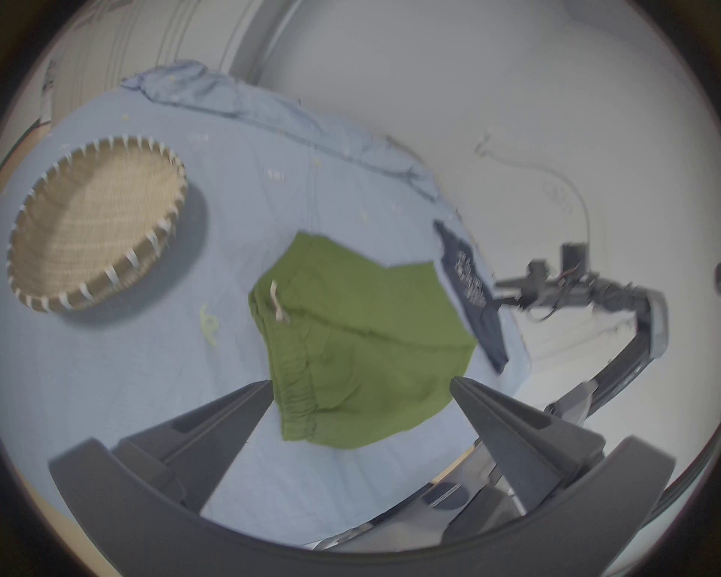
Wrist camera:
camera proximity the spot at pixel (375, 308) vs the spot at pixel (484, 128) ... the spot at pixel (375, 308)
distance from camera to the spot at pixel (261, 184) ... 0.336 m
the spot at pixel (412, 453) distance from lens ... 0.237 m
farther from viewpoint the spot at pixel (373, 249) vs the spot at pixel (388, 420) ... the spot at pixel (373, 249)
